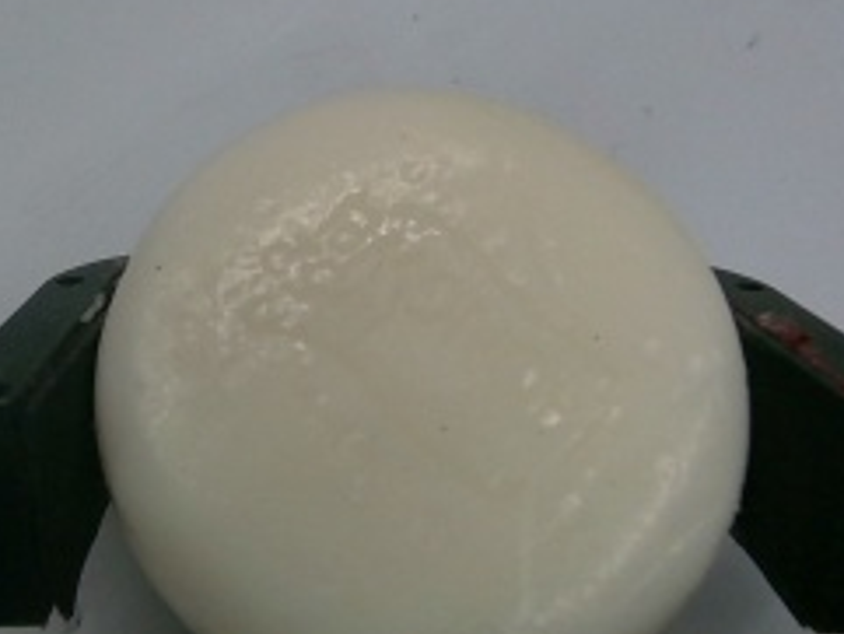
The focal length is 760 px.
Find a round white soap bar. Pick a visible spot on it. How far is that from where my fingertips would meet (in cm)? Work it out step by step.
Where the fingertips would meet: at (387, 317), depth ≈ 11.4 cm
Round white soap bar: at (422, 387), depth ≈ 6.8 cm
Ahead = object depth - fingertip depth = 6.8 - 11.4 = -4.6 cm
Right of the fingertips ≈ -0.1 cm
Down from the fingertips ≈ 0.3 cm
Distance = sqrt(ahead^2 + right^2 + down^2) = sqrt((-4.6)^2 + (-0.1)^2 + 0.3^2) = 4.6 cm
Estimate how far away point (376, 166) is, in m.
0.07
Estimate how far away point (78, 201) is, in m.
0.12
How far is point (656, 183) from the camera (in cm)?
12.0
